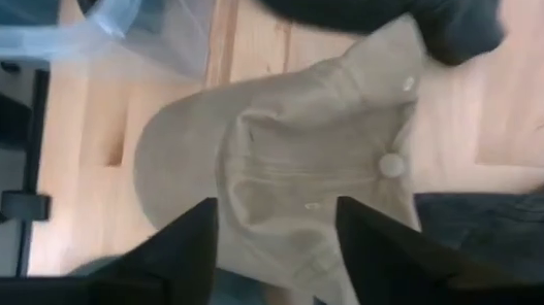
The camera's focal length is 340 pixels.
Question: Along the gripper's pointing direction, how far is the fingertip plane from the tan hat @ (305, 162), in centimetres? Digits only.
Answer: 10.6

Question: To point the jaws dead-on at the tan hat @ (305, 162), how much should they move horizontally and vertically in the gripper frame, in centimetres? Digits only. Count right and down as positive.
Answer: [+3.0, +2.6]

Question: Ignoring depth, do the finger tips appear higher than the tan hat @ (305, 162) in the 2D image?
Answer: no

